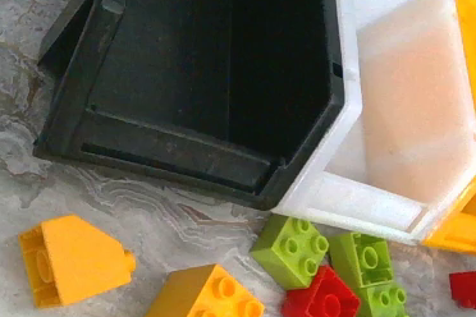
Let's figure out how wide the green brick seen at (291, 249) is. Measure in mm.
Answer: That'd be about 35 millimeters.
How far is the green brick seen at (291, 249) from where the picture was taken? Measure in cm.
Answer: About 26.6 centimeters.
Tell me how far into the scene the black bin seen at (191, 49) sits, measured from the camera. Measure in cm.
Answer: Roughly 28.9 centimeters.
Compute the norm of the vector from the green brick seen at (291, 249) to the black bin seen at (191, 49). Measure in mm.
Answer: approx 125 millimeters
